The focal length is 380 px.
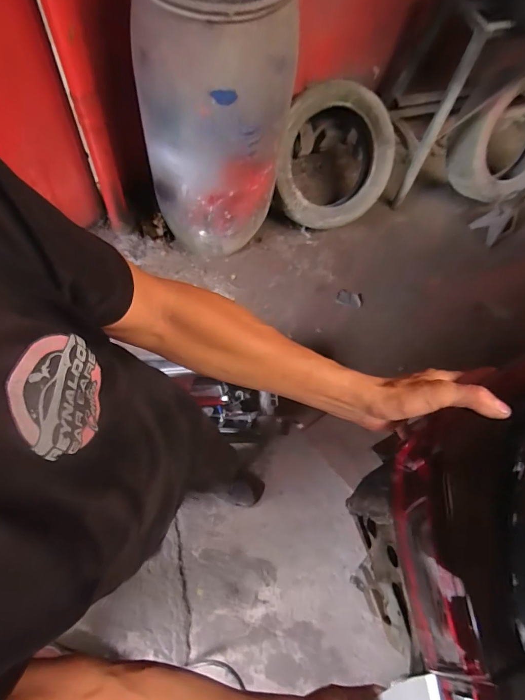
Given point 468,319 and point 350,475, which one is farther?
point 468,319

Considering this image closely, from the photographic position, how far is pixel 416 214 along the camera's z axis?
6.431 ft

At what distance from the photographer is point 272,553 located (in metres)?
1.236

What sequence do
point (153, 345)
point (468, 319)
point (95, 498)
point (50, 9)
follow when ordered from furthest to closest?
point (468, 319) > point (50, 9) > point (153, 345) > point (95, 498)

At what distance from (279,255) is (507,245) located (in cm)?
116.5

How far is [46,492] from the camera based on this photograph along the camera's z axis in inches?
8.73

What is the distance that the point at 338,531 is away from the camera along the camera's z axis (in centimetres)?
127.8

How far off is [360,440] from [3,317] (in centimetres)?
133.4

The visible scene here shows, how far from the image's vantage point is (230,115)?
3.604 ft

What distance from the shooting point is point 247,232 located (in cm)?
156.2

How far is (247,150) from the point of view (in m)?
1.212

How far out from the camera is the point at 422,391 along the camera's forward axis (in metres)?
0.394

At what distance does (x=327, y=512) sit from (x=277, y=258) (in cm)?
111.5

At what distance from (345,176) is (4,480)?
210.5 centimetres

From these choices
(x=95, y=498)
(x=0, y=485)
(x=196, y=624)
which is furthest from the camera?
(x=196, y=624)

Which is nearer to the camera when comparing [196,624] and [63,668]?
[63,668]

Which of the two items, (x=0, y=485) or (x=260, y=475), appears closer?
(x=0, y=485)

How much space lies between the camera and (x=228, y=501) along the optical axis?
1.275 metres

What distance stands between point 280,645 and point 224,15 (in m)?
1.741

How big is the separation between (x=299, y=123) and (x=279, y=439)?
1.204 m

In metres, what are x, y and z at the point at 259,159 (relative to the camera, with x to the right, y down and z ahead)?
(-0.019, -0.597, 1.266)

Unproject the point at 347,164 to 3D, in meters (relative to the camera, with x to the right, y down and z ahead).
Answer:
(0.407, -0.896, 1.987)

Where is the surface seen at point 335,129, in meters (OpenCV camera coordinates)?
(0.322, -0.993, 1.858)
